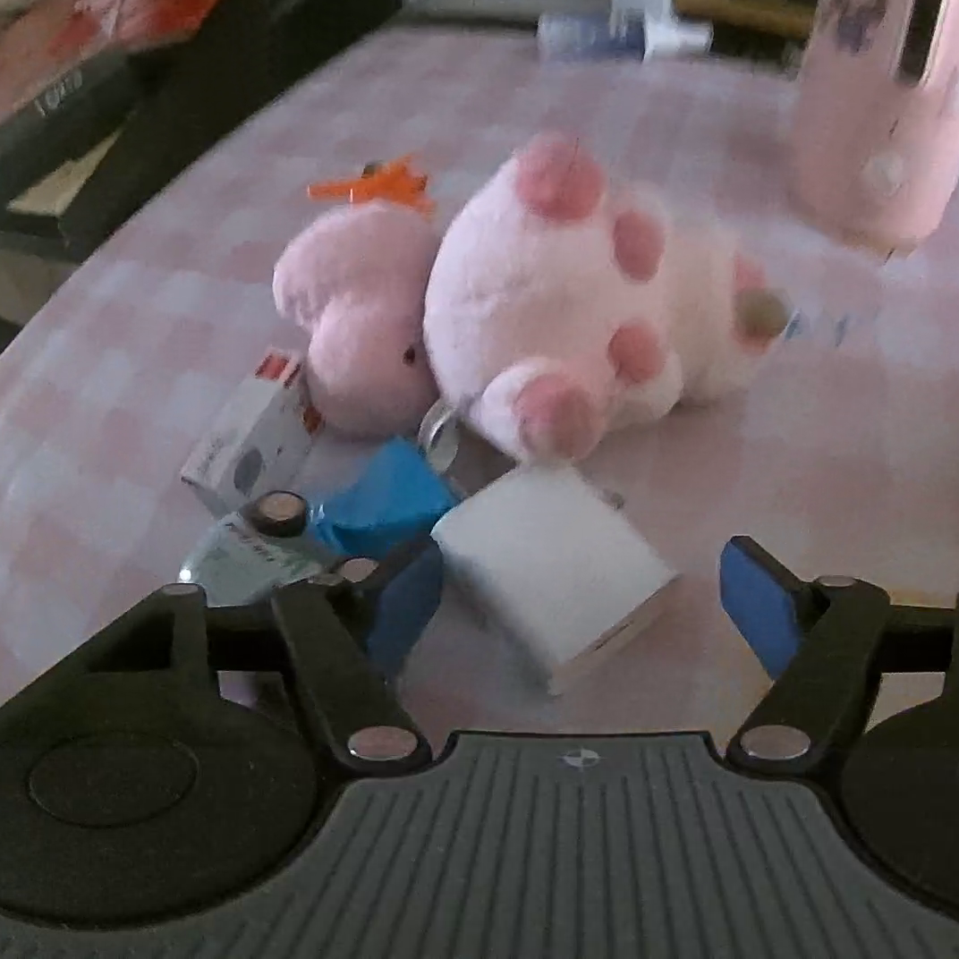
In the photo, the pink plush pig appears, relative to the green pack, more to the right.
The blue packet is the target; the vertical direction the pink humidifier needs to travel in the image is down.
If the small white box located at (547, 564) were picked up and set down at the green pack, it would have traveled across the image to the left.
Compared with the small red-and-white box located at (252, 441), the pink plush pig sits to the right in the photo.
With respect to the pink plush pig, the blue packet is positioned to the left in the frame.
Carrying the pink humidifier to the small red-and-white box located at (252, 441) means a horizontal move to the left in the frame.
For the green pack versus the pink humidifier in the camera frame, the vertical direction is down.
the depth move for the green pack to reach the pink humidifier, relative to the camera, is farther
